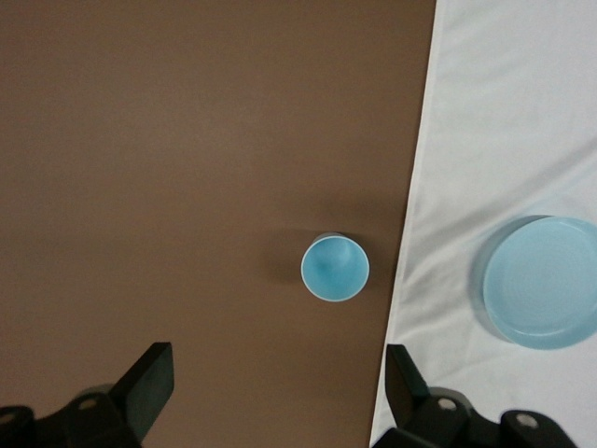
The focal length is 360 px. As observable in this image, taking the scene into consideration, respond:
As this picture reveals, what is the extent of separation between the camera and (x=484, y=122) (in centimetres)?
46.3

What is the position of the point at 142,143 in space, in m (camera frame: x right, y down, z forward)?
(-0.209, -0.111, 0.471)

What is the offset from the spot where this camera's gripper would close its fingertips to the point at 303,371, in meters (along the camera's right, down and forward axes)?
(0.014, 0.146, 0.358)

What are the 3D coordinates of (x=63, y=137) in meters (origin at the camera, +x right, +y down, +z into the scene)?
(-0.312, -0.119, 0.471)

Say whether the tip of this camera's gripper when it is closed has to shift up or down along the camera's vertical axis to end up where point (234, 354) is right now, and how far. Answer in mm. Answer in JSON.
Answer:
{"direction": "down", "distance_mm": 119}

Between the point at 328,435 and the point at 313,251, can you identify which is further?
the point at 328,435

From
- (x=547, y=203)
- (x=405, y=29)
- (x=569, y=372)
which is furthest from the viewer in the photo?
(x=569, y=372)

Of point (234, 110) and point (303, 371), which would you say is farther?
point (303, 371)

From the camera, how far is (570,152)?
46.8 cm

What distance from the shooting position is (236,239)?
19.34 inches

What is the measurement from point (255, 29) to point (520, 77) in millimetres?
339

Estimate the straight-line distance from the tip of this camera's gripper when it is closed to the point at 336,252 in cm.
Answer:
32.2

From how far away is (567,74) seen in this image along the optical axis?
0.45 meters

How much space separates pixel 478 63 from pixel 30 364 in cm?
74.4

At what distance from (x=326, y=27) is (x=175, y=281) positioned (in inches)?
15.25

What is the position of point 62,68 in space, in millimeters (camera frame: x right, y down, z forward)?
(-305, -203, 457)

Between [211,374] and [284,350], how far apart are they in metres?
0.11

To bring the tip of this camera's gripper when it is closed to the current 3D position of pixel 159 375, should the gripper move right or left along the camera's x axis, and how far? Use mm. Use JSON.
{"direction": "left", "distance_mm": 44}

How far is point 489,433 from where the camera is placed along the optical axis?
99mm

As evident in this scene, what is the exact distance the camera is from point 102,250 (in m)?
0.49

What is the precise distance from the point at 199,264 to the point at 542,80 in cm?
50.7

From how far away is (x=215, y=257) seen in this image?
0.50 metres

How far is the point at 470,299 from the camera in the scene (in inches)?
19.70

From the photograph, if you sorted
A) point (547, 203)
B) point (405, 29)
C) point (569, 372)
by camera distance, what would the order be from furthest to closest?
point (569, 372) → point (547, 203) → point (405, 29)

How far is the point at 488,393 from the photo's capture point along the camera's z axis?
1.720 feet

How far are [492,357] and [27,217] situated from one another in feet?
2.23

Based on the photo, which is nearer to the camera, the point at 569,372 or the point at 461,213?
the point at 461,213
